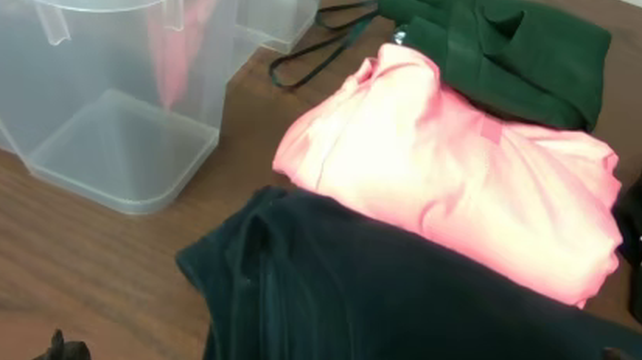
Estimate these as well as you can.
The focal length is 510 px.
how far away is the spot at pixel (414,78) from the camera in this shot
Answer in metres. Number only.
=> 0.277
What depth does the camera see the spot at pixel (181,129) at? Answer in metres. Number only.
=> 0.241
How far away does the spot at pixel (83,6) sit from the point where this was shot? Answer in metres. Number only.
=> 0.168
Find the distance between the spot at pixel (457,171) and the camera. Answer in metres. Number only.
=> 0.247
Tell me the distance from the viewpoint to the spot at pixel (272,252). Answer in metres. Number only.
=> 0.202
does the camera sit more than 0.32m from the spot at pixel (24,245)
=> nope
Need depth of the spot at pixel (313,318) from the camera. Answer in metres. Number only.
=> 0.182
